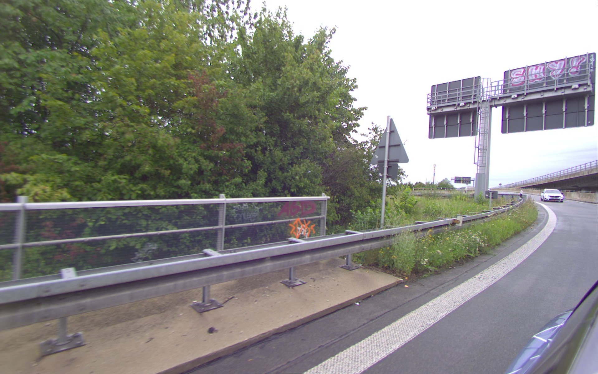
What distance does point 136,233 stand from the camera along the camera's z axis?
16.7ft

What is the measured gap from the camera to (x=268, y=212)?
6.55 m

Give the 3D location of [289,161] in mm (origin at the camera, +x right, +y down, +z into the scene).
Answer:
(-135, -497, 7407)

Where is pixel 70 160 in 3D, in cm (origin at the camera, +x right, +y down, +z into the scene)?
(-402, -39, 554)

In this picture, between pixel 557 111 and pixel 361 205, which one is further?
pixel 557 111

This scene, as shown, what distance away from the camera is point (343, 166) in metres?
8.55

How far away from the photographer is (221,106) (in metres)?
4.97

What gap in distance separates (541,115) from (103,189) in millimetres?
24869

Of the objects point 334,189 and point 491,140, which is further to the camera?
point 491,140

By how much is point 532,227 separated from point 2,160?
1523 centimetres

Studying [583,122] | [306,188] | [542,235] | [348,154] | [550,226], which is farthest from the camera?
[583,122]

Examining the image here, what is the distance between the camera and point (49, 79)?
4.76m

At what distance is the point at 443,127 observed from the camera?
24762mm

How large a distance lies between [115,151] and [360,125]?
24.8 feet

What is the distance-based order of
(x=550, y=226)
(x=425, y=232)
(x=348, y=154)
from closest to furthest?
(x=425, y=232)
(x=348, y=154)
(x=550, y=226)

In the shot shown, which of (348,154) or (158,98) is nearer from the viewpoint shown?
(158,98)

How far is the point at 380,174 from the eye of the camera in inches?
291

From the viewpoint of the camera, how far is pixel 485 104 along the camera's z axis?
21.7 m

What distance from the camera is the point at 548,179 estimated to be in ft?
223

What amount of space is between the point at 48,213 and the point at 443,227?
7.29 meters

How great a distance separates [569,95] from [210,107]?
2334 centimetres

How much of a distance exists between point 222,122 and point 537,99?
22927 mm

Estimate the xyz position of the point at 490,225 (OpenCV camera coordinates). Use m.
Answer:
(5.26, 1.09, 8.35)
